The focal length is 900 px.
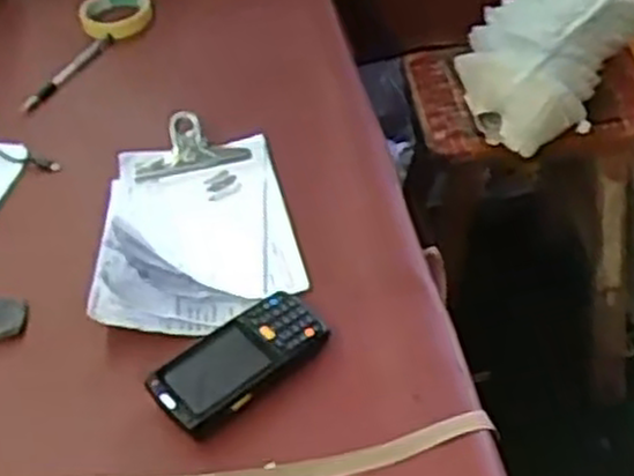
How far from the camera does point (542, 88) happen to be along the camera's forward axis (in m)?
1.127

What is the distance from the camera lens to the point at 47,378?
0.731 meters

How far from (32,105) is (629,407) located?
992mm

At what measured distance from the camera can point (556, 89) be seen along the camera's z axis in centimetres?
113.0

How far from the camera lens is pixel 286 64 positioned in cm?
119.8

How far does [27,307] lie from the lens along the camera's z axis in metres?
0.788

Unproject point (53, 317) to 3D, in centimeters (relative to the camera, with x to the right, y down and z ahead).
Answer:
(-22.9, 6.9, 77.7)

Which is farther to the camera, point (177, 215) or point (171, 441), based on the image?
point (177, 215)

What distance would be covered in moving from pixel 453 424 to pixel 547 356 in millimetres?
1086

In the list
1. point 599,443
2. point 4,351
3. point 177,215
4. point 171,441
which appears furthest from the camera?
point 599,443

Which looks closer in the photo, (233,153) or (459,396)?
(459,396)

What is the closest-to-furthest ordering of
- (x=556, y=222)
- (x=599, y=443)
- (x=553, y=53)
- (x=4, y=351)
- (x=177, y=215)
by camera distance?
(x=4, y=351) < (x=177, y=215) < (x=553, y=53) < (x=599, y=443) < (x=556, y=222)

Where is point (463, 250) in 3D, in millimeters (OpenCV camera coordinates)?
(270, 22, 1680)

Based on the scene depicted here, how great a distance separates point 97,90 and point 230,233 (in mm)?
303

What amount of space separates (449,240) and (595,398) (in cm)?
39.8

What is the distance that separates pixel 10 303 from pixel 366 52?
2.493 feet

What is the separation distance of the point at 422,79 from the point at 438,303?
588mm

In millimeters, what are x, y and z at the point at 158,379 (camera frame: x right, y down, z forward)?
(-122, 110, 694)

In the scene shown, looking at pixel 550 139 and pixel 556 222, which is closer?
pixel 550 139

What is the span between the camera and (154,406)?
703 millimetres

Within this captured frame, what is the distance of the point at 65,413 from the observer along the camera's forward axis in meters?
0.707

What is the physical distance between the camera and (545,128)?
1.143 metres

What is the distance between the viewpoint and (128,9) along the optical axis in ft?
3.871
